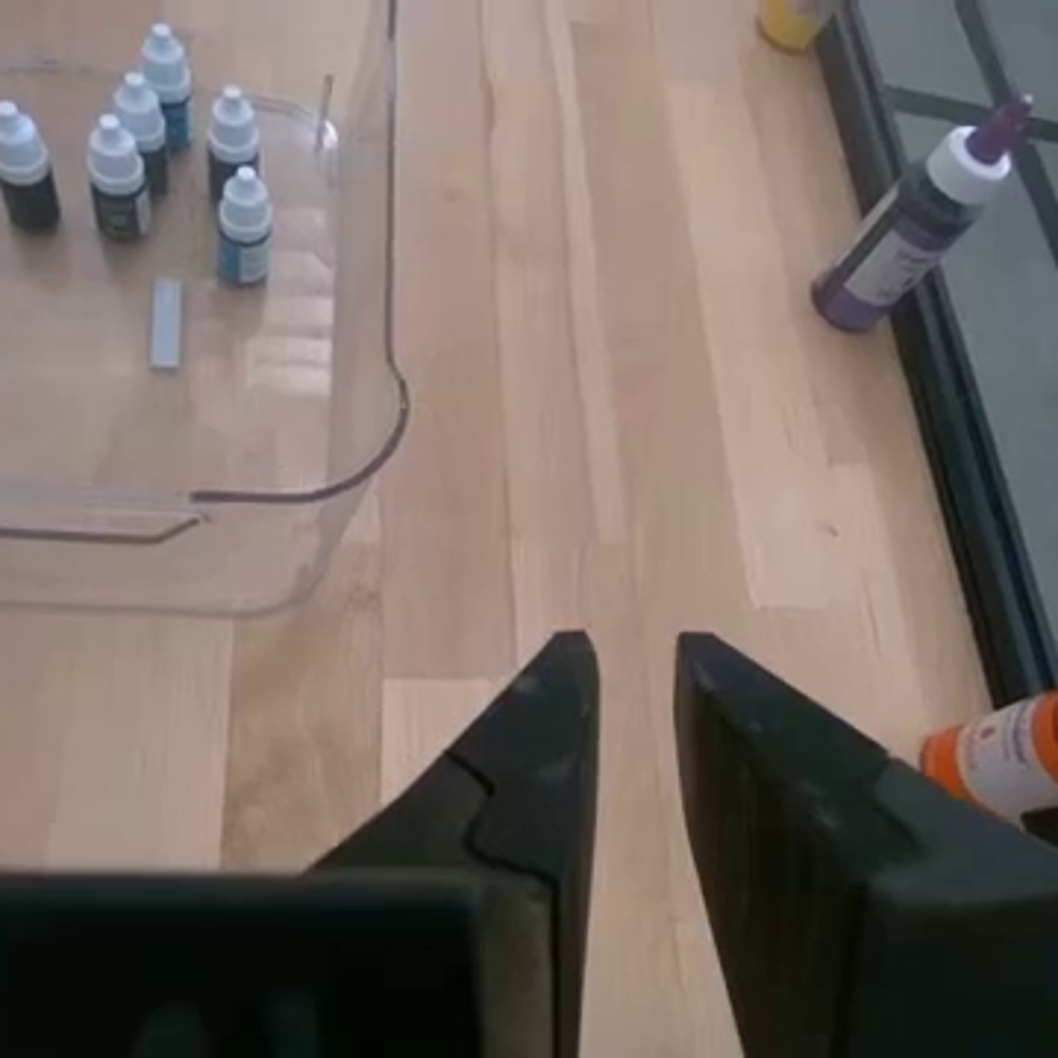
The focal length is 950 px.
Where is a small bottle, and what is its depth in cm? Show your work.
Pixel: (19, 151)
Edges: (1, 101), (43, 229)
Span in the image = √((43 - 1)² + (229 - 101)²) = 135 px
Actual span ≈ 4.6 cm
Distance = focal length × actual span / span in the image = 950 × 4.6 / 135 = 32.4 cm
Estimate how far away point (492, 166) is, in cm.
42.3
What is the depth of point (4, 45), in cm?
37.8
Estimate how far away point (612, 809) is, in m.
0.319
